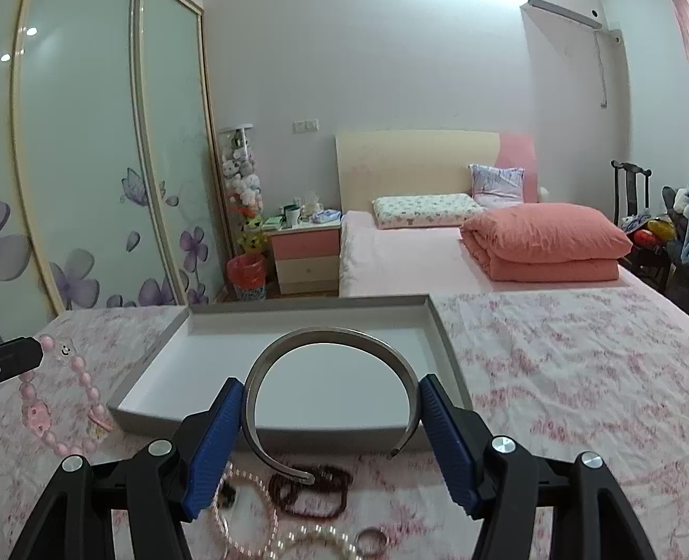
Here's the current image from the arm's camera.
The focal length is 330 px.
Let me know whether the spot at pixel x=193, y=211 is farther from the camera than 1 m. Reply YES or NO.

YES.

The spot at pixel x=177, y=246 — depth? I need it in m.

Looks like 1.62 m.

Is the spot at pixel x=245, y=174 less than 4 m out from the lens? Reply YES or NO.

YES.

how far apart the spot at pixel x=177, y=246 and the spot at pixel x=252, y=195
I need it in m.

About 0.66 m apart.

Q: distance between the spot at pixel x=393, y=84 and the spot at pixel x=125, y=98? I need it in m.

Estimated: 1.67 m.

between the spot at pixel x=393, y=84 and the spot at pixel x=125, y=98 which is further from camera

The spot at pixel x=393, y=84, I'd say.

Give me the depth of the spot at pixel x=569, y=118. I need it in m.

Maybe 1.91 m.

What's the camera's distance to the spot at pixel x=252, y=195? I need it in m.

Looks like 2.07 m.

